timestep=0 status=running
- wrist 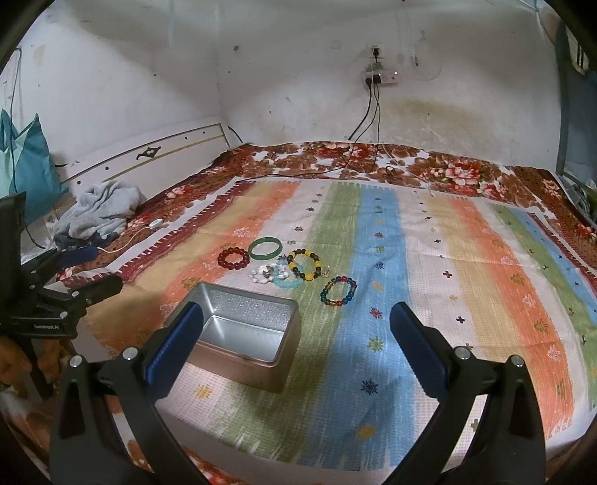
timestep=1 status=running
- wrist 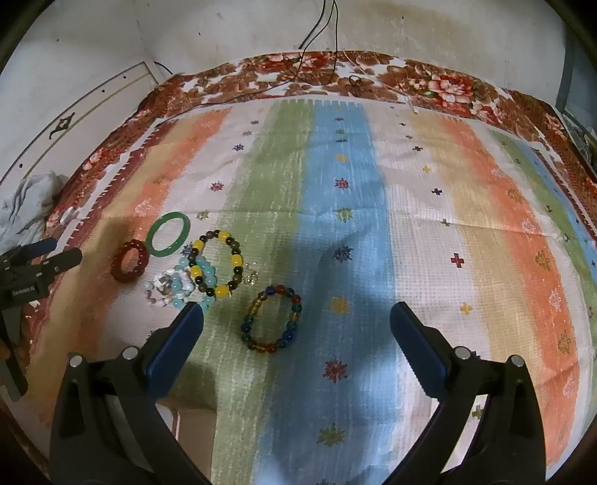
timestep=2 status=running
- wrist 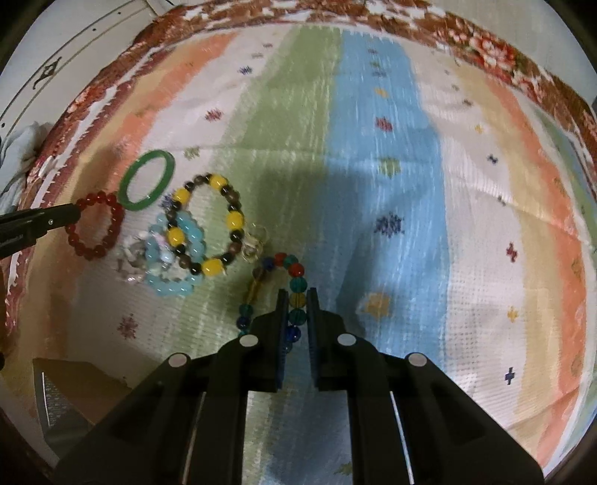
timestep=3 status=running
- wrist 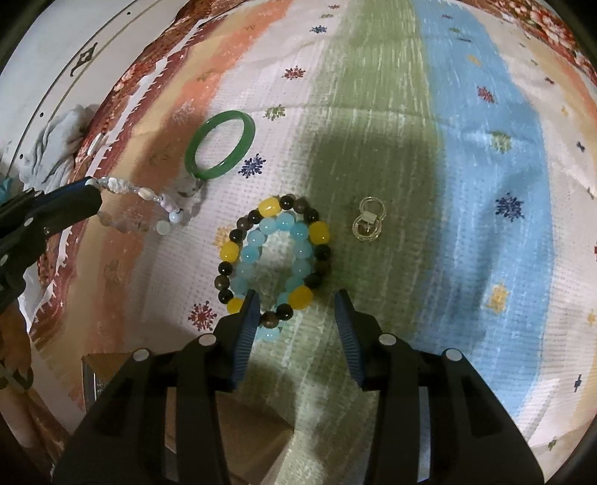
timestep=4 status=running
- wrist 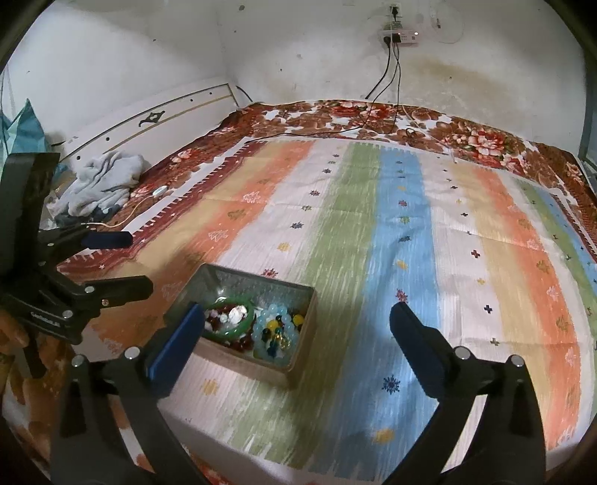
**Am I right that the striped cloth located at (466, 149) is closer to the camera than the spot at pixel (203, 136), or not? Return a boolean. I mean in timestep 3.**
true

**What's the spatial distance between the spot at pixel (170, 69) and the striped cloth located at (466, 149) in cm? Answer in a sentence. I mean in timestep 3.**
From the spot at pixel (170, 69) to the striped cloth located at (466, 149) it is 49.3cm.

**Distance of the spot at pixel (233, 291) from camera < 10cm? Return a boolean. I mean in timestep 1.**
false

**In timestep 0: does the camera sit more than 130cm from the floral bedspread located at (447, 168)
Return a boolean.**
false

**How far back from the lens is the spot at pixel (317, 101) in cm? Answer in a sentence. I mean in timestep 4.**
The distance between the lens and the spot at pixel (317, 101) is 103.4cm.

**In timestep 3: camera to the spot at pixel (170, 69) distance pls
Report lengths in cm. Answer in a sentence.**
From the lens, the spot at pixel (170, 69) is about 30.1cm away.

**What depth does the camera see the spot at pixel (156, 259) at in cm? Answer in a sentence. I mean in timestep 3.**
The distance from the camera to the spot at pixel (156, 259) is 17.1cm.

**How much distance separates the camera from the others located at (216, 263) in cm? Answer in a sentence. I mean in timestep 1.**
Measured from the camera, the others located at (216, 263) is 25.0cm away.

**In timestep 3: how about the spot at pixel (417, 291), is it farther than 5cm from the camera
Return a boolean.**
true

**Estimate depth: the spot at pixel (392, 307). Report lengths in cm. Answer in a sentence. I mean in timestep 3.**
The spot at pixel (392, 307) has a depth from the camera of 11.7cm.

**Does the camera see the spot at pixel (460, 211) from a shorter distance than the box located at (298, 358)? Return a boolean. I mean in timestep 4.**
false

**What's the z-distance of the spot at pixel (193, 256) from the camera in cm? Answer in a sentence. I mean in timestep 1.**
Looking through the camera, the spot at pixel (193, 256) is about 24.0cm away.

